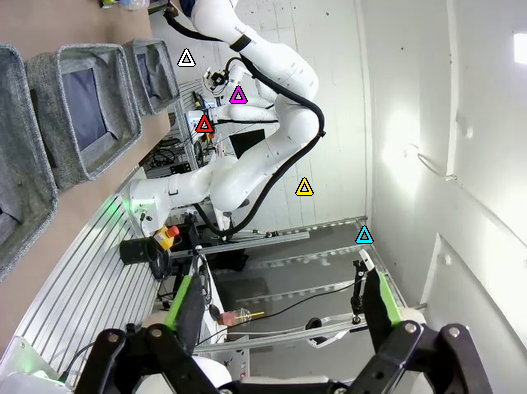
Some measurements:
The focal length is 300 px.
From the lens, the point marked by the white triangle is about 322 centimeters away.
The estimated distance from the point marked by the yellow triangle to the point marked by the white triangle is 229 centimeters.
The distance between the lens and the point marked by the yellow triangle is 404 centimeters.
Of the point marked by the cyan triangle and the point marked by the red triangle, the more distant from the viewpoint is the point marked by the cyan triangle.
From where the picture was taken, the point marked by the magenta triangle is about 235 centimeters away.
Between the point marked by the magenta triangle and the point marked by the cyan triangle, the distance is 277 centimeters.
